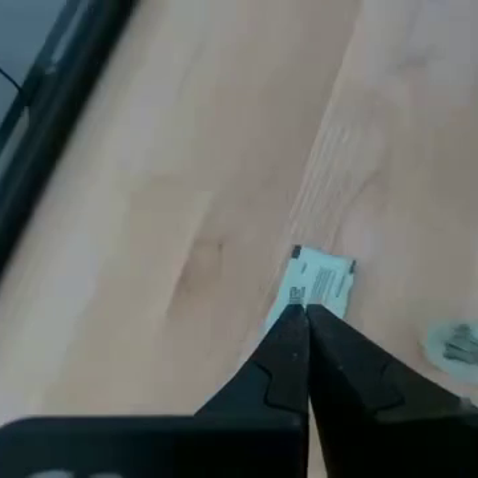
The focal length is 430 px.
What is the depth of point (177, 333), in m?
0.23
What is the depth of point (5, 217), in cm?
26.1
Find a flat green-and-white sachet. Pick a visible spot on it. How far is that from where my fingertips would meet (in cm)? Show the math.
Where the fingertips would meet: pixel (300, 318), depth ≈ 11.0 cm
Flat green-and-white sachet: pixel (314, 282), depth ≈ 21.4 cm
Forward = object depth - fingertip depth = 21.4 - 11.0 = 10.4 cm
Right of the fingertips ≈ 1.6 cm
Down from the fingertips ≈ 0.0 cm
Straight-line distance = sqrt(forward^2 + right^2 + down^2) = sqrt(10.4^2 + 1.6^2 + 0.0^2) = 10.5 cm
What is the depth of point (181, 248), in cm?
24.0
